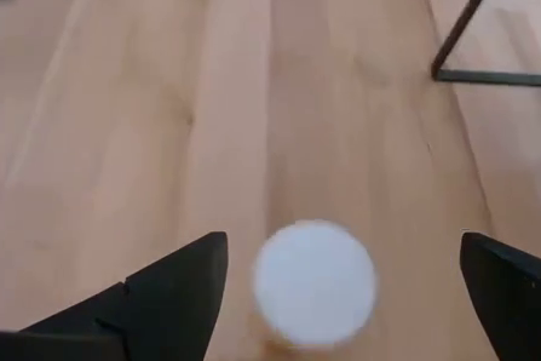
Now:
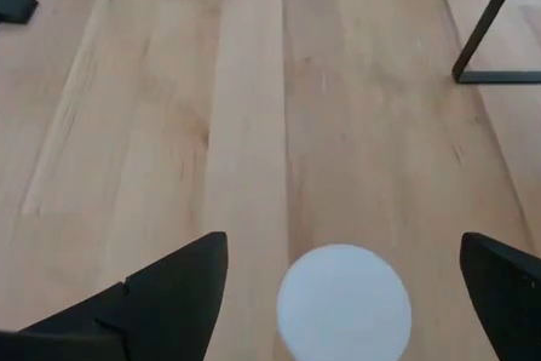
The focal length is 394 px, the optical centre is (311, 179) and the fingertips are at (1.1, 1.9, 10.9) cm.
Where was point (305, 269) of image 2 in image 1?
[283, 243]
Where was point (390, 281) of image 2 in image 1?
[359, 257]
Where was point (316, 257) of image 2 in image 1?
[293, 233]
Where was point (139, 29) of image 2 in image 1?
[128, 11]
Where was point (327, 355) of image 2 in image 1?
[301, 318]
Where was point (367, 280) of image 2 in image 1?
[339, 255]
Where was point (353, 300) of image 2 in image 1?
[325, 272]
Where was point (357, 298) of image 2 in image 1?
[329, 271]
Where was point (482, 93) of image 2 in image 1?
[457, 92]
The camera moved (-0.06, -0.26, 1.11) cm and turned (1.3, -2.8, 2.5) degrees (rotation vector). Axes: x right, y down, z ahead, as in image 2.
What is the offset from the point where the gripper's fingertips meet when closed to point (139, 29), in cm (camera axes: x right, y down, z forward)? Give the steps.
In image 1: (128, 11)
Lens distortion: small
Corrected for the turn = (128, 11) rotated by (-1.3, 2.8, -2.5) degrees = (146, 32)
Disparity in x = 146 - 139 = 7 px, too small to triangulate
Estimated depth ≈ 27.5 cm
Right of the camera = (x - centre x) * depth / focal length = (139 - 311) * 27.5 / 394 = -12.0 cm
Down from the camera = (y - centre y) * depth / focal length = (29 - 179) * 27.5 / 394 = -10.5 cm
Offset = (right, down, depth) - fingertips = (-12.0, -10.5, 27.5) - (1.1, 1.9, 10.9) = (-13.1, -12.4, 16.6) cm
Would the fingertips close on that exact spot? no
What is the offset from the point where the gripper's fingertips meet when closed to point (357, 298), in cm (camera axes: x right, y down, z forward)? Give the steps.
In image 1: (329, 271)
Lens distortion: small
Corrected for the turn = (329, 271) rotated by (-1.3, 2.8, -2.5) degrees = (353, 280)
Disparity in y = 280 - 298 = -18 px
Pixels from centre = 280 - 179 = 101 px
Depth = (focal length * move down - pixels from centre * move ahead) / disparity = (394 * (-0.26) - 101 * 1.11) / (-18) = (-102.44 - 112.11) / (-18) = -214.55 / (-18) = 11.9 cm
Right of the camera = (x - centre x) * depth / focal length = (357 - 311) * 11.9 / 394 = 1.4 cm
Down from the camera = (y - centre y) * depth / focal length = (298 - 179) * 11.9 / 394 = 3.6 cm
Offset = (right, down, depth) - fingertips = (1.4, 3.6, 11.9) - (1.1, 1.9, 10.9) = (0.3, 1.7, 1.0) cm
Would the fingertips close on that exact spot? no
